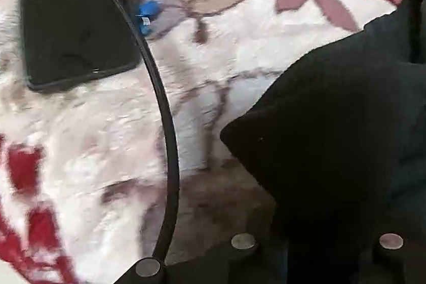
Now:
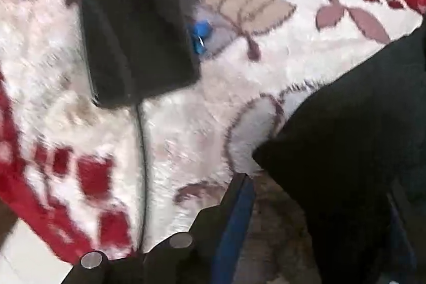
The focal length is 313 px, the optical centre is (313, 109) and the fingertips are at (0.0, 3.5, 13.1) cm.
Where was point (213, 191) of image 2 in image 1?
[144, 190]
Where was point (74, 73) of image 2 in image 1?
[13, 53]
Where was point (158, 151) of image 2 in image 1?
[88, 142]
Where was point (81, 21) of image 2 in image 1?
out of view
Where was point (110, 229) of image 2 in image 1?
[38, 228]
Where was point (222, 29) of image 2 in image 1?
[171, 9]
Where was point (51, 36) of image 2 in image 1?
out of view
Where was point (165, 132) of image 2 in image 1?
[97, 120]
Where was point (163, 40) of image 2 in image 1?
[106, 19]
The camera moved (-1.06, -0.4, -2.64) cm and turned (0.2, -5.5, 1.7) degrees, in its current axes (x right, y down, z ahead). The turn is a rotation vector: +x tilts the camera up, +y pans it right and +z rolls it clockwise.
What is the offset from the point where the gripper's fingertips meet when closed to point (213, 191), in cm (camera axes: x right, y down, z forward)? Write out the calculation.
In image 1: (144, 190)
Lens distortion: too large to triangulate
Depth by eye ≈ 16.0 cm
Right of the camera ≈ -5.5 cm
Down from the camera ≈ 4.5 cm
From the fingertips = (right, down, depth) - fingertips = (-5.5, 4.5, 16.0) - (0.0, 3.5, 13.1) = (-5.5, 1.0, 2.9) cm
Is that point where the fingertips would close? no
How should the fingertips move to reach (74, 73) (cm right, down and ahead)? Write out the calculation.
In image 1: (13, 53)
Lens distortion: too large to triangulate
Depth by eye ≈ 16.9 cm
Right of the camera ≈ -16.6 cm
Down from the camera ≈ -2.5 cm
From the fingertips = (right, down, depth) - fingertips = (-16.6, -2.5, 16.9) - (0.0, 3.5, 13.1) = (-16.6, -6.0, 3.8) cm
Is that point where the fingertips would close? no
